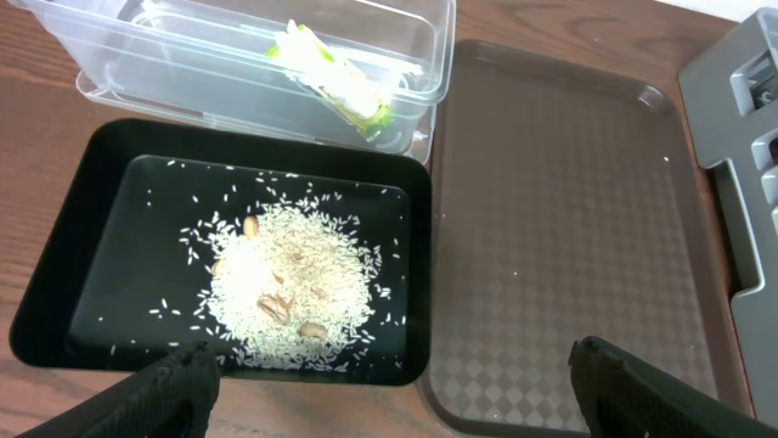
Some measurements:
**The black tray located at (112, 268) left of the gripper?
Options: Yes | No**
Yes

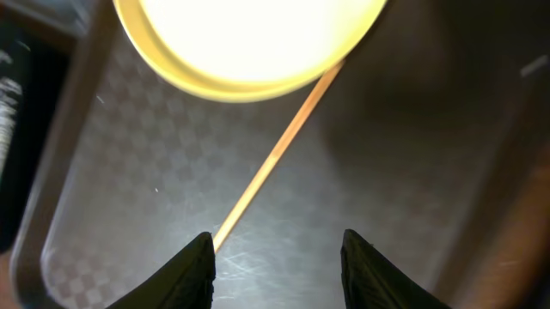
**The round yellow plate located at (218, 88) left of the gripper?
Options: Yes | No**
Yes

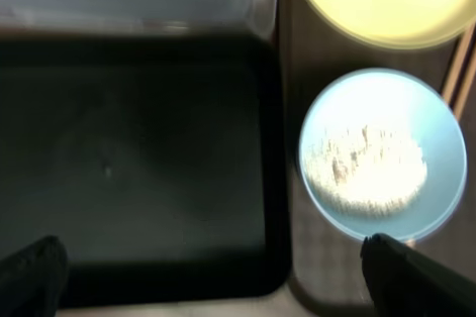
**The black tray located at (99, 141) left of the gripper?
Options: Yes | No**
Yes

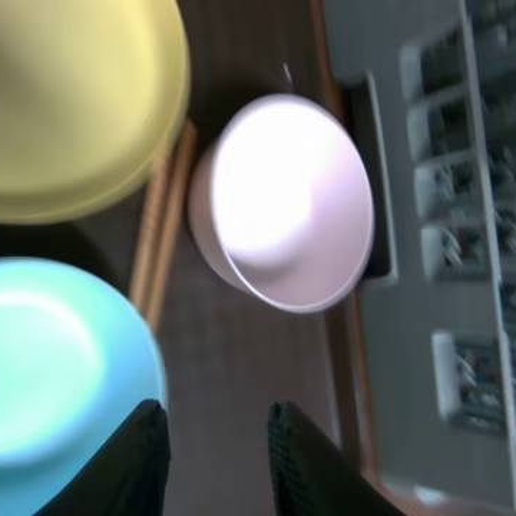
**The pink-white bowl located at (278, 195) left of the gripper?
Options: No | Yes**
No

